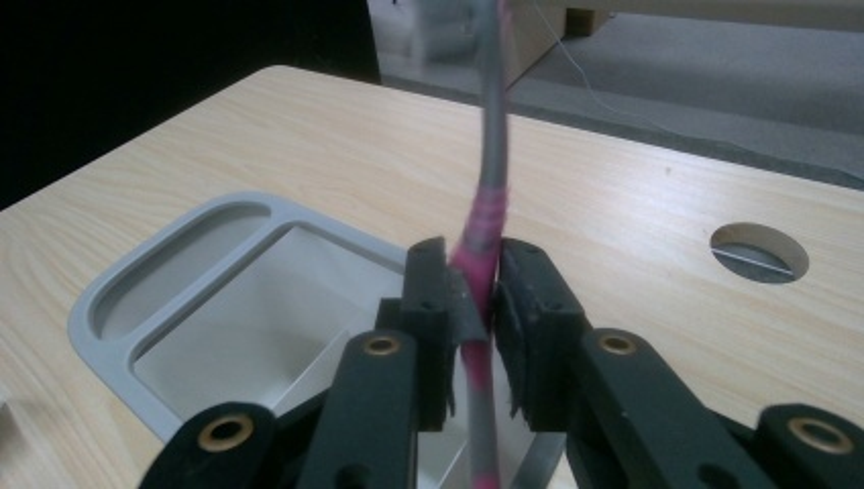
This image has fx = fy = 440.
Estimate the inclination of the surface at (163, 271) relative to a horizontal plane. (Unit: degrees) Roughly 58°
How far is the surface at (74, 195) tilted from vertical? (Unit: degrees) Roughly 90°
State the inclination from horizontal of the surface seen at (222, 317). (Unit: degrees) Roughly 79°
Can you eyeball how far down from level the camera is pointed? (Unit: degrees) Roughly 45°
